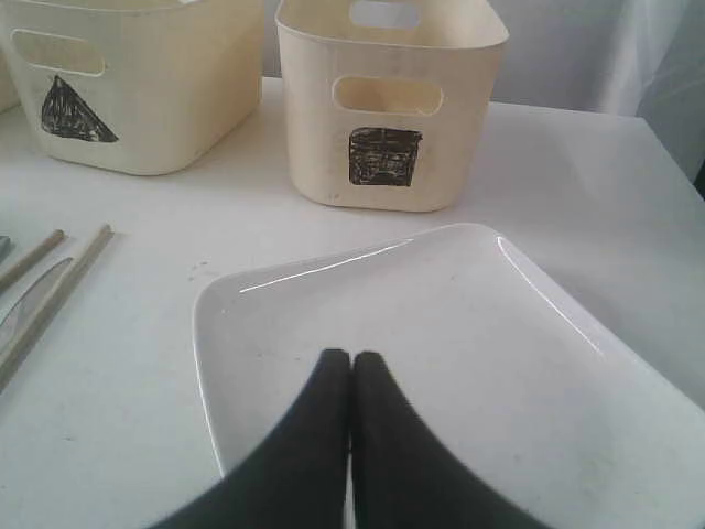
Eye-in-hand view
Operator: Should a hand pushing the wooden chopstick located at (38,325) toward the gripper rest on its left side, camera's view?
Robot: yes
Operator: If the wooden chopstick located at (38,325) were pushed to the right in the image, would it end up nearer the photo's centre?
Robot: yes
